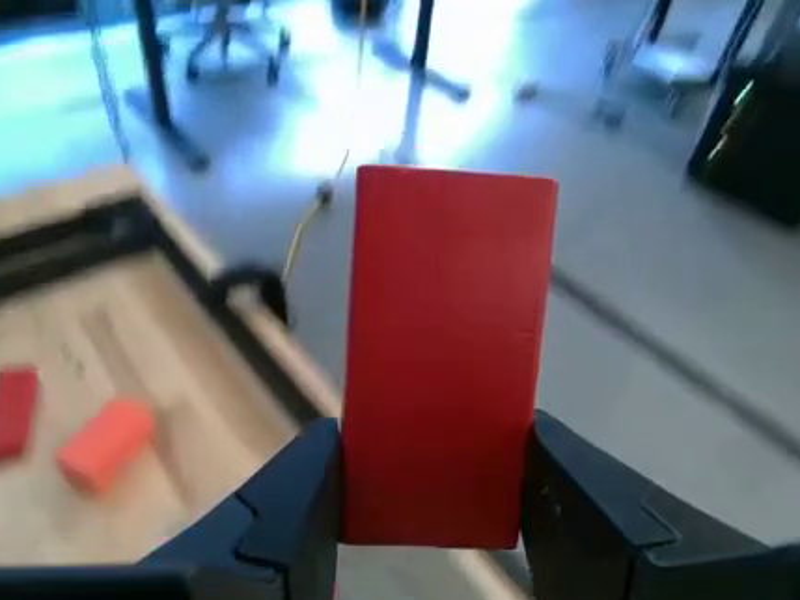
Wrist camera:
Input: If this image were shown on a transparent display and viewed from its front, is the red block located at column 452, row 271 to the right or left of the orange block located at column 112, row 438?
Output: right
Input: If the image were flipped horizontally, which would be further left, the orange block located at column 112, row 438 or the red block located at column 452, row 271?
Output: the red block
